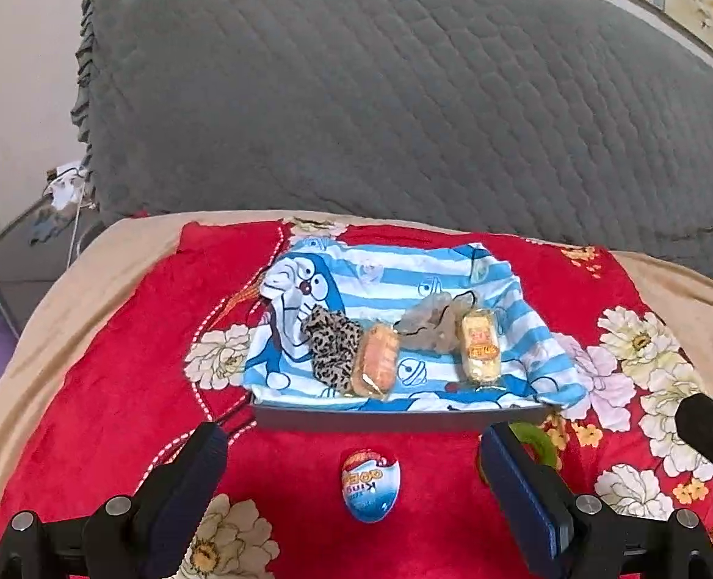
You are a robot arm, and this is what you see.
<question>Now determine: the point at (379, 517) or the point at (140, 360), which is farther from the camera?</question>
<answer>point at (140, 360)</answer>
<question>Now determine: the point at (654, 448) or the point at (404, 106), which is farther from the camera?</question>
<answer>point at (404, 106)</answer>
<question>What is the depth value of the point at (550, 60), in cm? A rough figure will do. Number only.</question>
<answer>58</answer>
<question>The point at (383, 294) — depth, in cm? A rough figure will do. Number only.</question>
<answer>51</answer>
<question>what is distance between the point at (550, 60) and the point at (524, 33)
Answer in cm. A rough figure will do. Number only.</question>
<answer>7</answer>
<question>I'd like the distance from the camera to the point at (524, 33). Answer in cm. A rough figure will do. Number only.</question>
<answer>56</answer>
